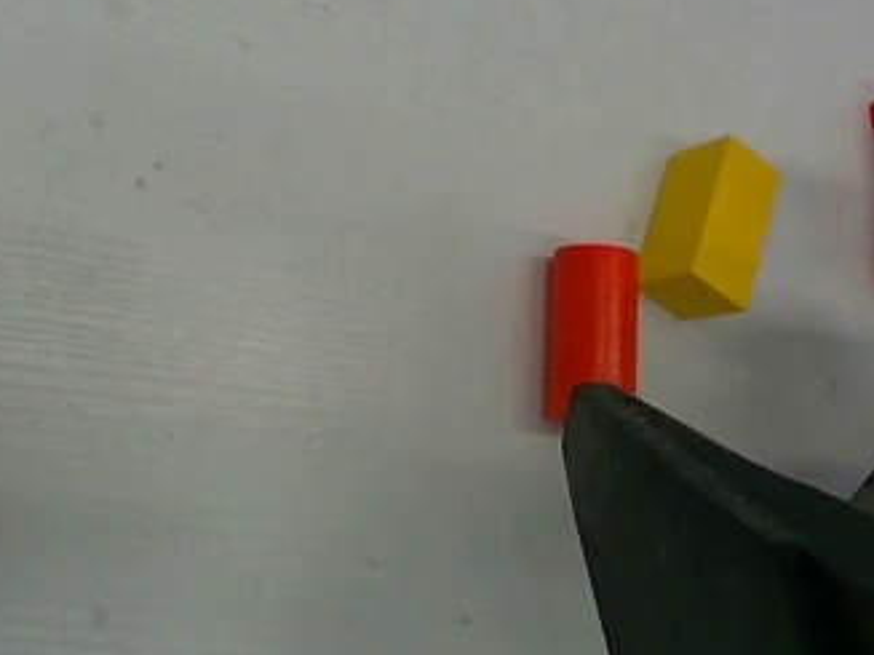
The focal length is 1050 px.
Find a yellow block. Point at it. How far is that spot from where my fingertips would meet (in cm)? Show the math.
Where the fingertips would meet: pixel (240, 459), depth: about 14.8 cm
Yellow block: pixel (717, 196), depth: about 30.5 cm
Forward = object depth - fingertip depth = 30.5 - 14.8 = 15.7 cm
Right of the fingertips: about 13.2 cm
Down from the fingertips: about -5.1 cm
Total distance = sqrt(forward^2 + right^2 + down^2) = sqrt(15.7^2 + 13.2^2 + (-5.1)^2) = 21.1 cm
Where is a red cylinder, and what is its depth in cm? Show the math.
Position in the image: (592, 279)
Edge pixels: (549, 331), (637, 335)
Apparent size = sqrt((637 - 549)^2 + (335 - 331)^2) = 88 px
Real size: about 2.4 cm
Depth = focal length * real size / apparent size = 1050 * 2.4 / 88 = 28.6 cm
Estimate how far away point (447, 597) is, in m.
0.272
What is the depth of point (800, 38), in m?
0.377
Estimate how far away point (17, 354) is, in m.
0.232
